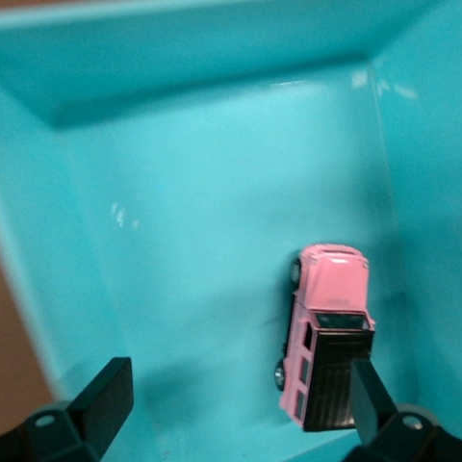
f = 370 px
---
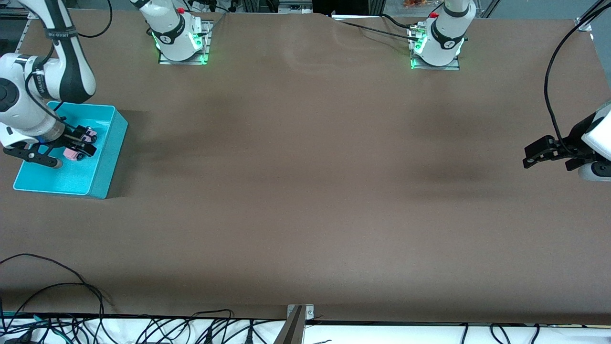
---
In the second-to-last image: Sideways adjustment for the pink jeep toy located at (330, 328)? 4.6 cm to the right
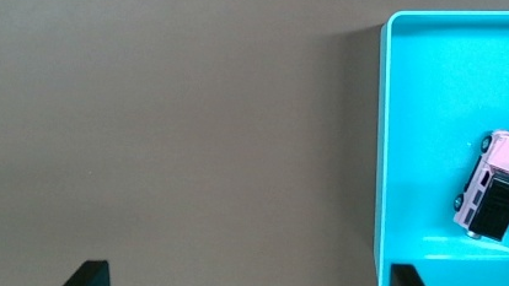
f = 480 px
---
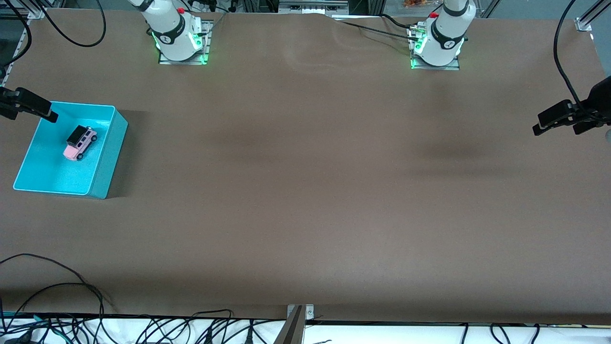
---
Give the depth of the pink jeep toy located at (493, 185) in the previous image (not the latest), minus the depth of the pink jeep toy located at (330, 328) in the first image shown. 31.3 cm
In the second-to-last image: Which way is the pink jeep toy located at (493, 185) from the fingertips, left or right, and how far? 24.6 cm to the right
